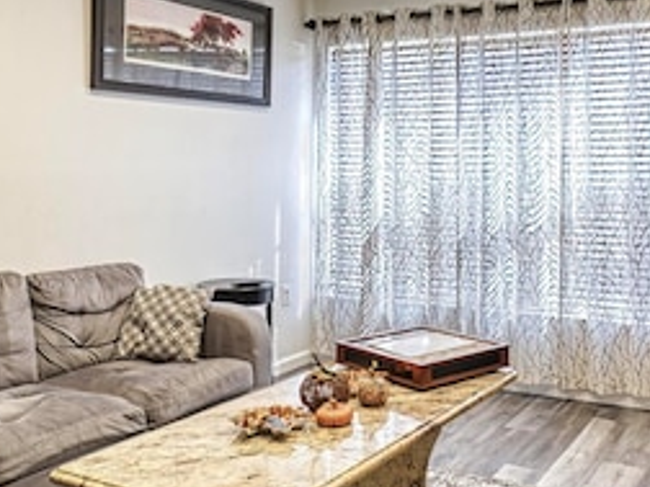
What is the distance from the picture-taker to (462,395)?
2.38m

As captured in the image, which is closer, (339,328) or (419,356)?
(419,356)

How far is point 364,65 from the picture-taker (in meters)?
4.94

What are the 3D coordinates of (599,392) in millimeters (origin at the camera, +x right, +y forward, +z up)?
(1588, 4301, -848)

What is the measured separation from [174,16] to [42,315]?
1720 millimetres

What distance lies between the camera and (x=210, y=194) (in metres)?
4.53

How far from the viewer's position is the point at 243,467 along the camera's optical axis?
6.27 ft

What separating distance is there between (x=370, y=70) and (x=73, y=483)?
11.7 feet

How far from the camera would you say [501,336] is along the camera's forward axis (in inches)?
180

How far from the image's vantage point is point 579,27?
4155mm

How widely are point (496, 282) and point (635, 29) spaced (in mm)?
1677

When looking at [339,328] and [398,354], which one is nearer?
[398,354]

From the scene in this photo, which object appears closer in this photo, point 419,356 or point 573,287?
point 419,356

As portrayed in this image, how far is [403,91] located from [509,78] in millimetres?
714

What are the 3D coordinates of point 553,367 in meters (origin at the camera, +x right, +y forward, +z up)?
(1.35, 4.41, -0.71)

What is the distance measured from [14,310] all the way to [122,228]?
2.61ft

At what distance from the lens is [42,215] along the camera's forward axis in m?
3.66

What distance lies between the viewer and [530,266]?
14.5 feet

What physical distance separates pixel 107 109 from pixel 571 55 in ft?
8.37

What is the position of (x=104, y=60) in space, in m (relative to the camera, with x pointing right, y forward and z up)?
(-1.07, 3.84, 0.92)

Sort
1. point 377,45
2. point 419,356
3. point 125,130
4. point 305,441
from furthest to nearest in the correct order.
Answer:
point 377,45 > point 125,130 > point 419,356 > point 305,441

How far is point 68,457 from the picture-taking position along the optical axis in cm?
275

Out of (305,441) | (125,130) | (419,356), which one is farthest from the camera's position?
(125,130)
